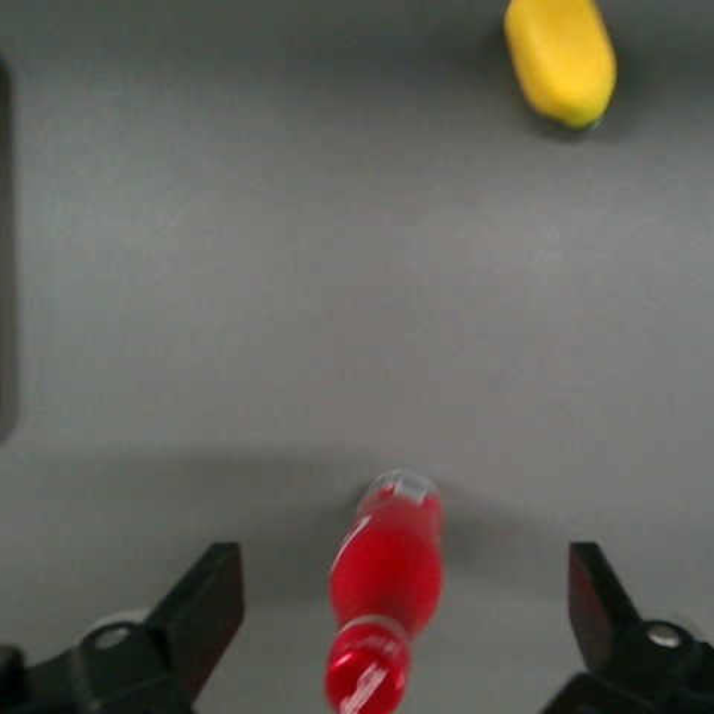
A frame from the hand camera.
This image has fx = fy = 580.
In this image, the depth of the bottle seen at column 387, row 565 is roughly 242 mm.
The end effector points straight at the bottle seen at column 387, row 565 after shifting 11 mm to the left and 46 mm down.
